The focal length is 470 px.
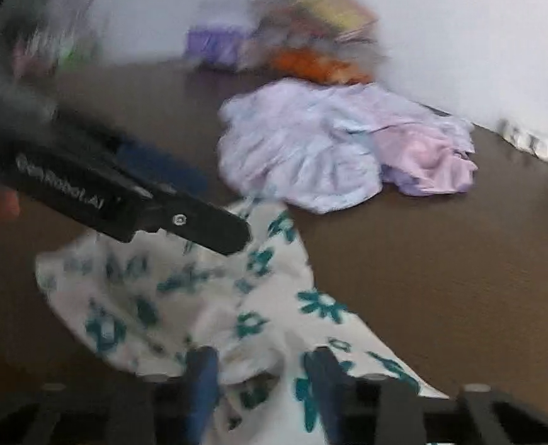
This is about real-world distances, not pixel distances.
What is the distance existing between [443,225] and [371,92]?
0.324m

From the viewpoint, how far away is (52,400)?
0.079 metres

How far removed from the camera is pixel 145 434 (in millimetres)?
69

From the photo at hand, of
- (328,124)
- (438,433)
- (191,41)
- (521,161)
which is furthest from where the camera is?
(191,41)

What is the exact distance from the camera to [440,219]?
0.417 m

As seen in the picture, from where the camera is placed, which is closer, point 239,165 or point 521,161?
point 239,165

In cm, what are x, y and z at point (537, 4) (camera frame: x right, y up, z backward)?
(41.5, 34.9, -59.8)

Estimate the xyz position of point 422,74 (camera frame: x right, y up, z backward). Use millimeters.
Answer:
(276, 279, -817)

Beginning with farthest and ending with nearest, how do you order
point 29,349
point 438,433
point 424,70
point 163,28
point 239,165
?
point 163,28
point 424,70
point 239,165
point 29,349
point 438,433

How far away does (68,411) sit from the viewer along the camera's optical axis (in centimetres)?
7.6

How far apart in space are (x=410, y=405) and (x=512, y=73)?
75.0cm

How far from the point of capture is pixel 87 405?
3.13 inches

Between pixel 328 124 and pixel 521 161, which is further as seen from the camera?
pixel 521 161

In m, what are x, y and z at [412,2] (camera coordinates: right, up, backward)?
(0.257, 0.413, -0.783)

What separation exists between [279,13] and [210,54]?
161mm

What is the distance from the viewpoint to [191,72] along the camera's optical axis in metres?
0.861

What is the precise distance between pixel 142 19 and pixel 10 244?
165.3cm

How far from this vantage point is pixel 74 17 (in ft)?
7.695

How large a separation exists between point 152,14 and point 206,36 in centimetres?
91.0

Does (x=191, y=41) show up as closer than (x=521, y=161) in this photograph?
No

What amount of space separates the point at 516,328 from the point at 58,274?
311 mm

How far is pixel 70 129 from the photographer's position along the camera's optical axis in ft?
0.752

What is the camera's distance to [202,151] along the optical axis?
50.6cm
